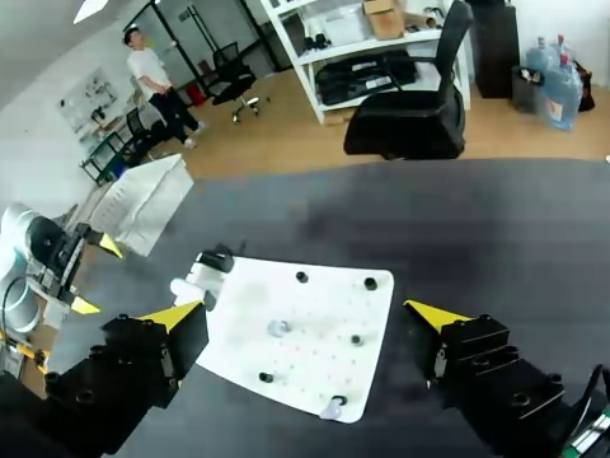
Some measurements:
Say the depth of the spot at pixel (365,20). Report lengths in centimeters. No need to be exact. 131 centimeters
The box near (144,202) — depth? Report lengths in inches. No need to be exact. 19 inches
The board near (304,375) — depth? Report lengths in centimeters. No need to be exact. 24 centimeters
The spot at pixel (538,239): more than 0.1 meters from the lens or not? yes
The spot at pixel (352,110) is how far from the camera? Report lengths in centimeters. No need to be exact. 198 centimeters
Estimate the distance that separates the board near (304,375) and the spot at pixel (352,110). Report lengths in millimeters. 2088 millimeters
